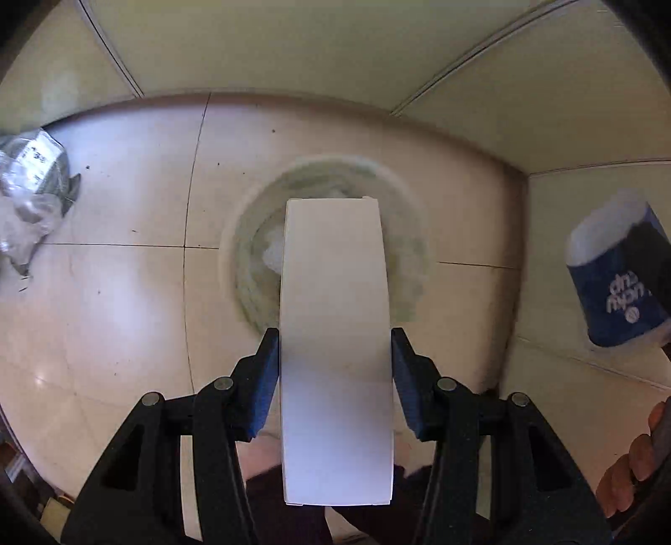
**How far back from the lens is the long white cardboard box at (335, 335)?**
The depth of the long white cardboard box at (335, 335) is 10.9 cm.

**What's the distance to the round pale-green bin at (403, 251) from the camera position?**
In camera coordinates, the round pale-green bin at (403, 251) has a depth of 22.8 cm.

**Can you tell if the spot at (464, 74) is more than 8 cm away from the camera? (Y/N)**
Y.

**Which is further into the scene, the spot at (447, 188) or the spot at (126, 253)?**
For the spot at (447, 188) versus the spot at (126, 253), the deeper object is the spot at (447, 188).

**Tell me the distance between the long white cardboard box at (335, 335) and the round pale-green bin at (403, 251).**
Measured in 3D, the distance from the long white cardboard box at (335, 335) to the round pale-green bin at (403, 251) is 14.0 cm.

